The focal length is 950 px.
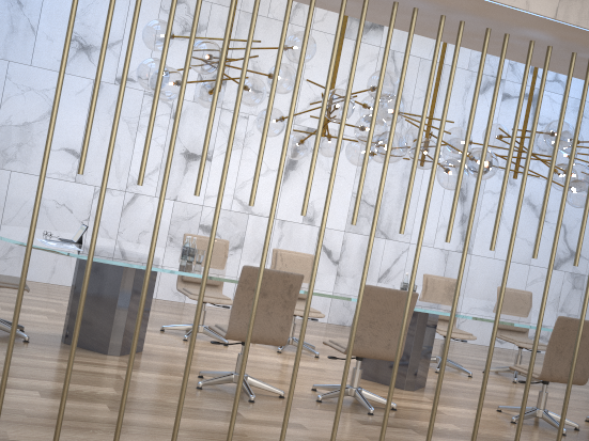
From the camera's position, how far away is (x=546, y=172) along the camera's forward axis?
45.1ft

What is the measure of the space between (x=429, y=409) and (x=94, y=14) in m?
6.20

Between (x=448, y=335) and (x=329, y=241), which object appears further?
(x=329, y=241)

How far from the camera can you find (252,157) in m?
12.1

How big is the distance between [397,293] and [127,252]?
2.28 meters

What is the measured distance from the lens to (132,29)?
369cm

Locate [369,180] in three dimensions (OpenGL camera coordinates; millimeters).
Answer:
(1000, 531, -12723)

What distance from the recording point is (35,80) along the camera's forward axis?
11012 millimetres

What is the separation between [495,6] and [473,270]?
9.65 m

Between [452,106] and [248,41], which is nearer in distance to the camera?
[248,41]

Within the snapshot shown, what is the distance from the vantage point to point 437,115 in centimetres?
1302

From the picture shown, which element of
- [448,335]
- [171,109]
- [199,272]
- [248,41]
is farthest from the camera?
[171,109]

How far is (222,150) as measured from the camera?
1193cm

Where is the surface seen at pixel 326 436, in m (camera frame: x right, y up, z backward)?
(0.22, -1.46, -6.43)

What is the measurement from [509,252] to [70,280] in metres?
7.89

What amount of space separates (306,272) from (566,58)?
5.04 meters

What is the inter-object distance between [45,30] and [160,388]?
5.70 metres

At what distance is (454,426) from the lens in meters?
7.58

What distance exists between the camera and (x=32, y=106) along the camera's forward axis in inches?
434

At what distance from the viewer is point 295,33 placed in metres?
8.17

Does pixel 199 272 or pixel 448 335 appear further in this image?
pixel 199 272

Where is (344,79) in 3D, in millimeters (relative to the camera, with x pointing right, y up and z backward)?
(659, 1856, -12462)

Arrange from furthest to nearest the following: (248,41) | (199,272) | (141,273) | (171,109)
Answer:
(171,109)
(141,273)
(199,272)
(248,41)
